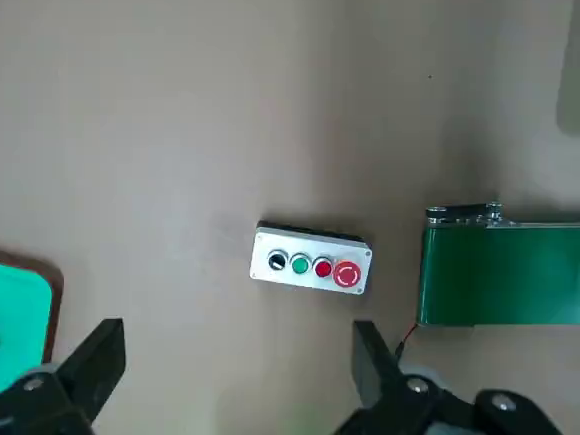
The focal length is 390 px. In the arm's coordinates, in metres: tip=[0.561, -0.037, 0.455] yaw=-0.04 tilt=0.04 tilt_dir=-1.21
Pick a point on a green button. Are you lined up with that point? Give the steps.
Green button: pixel (301, 265)
Going straight down, the gripper lands at: (256, 184)
Offset right in the image ≈ 0.065 m
Offset up in the image ≈ -0.107 m
Image right, in the arm's axes = (cos(yaw), sin(yaw)) = (cos(-0.04), sin(-0.04)) = (0.999, -0.040)
Image up, in the arm's axes = (-sin(yaw), cos(yaw)) = (0.040, 0.999)
Move = offset right * image right + offset up * image up = 0.065 * (0.999, -0.040) + (-0.107) * (0.040, 0.999) = (0.061, -0.109) m
New position = tip + move = (0.561, -0.037) + (0.061, -0.109) = (0.622, -0.146) m
Distance to move = sqrt(0.061^2 + (-0.109)^2) = 0.125 m
Lined up (within 0.02 m)? 0.125 >= 0.02, so no
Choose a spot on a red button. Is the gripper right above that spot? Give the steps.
Red button: pixel (347, 272)
Going straight down, the gripper lands at: (256, 184)
Offset right in the image ≈ 0.129 m
Offset up in the image ≈ -0.115 m
Image right, in the arm's axes = (cos(yaw), sin(yaw)) = (cos(-0.04), sin(-0.04)) = (0.999, -0.040)
Image up, in the arm's axes = (-sin(yaw), cos(yaw)) = (0.040, 0.999)
Move = offset right * image right + offset up * image up = 0.129 * (0.999, -0.040) + (-0.115) * (0.040, 0.999) = (0.124, -0.120) m
New position = tip + move = (0.561, -0.037) + (0.124, -0.120) = (0.685, -0.157) m
Distance to move = sqrt(0.124^2 + (-0.120)^2) = 0.173 m
Lined up (within 0.02 m)? 0.173 >= 0.02, so no
